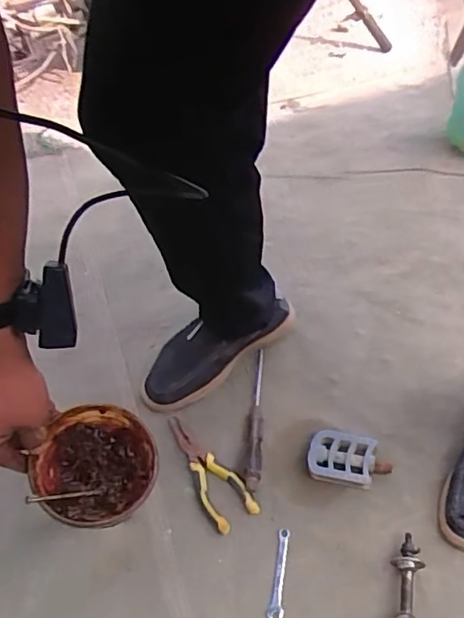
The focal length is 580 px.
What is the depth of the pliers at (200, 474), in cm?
79.0
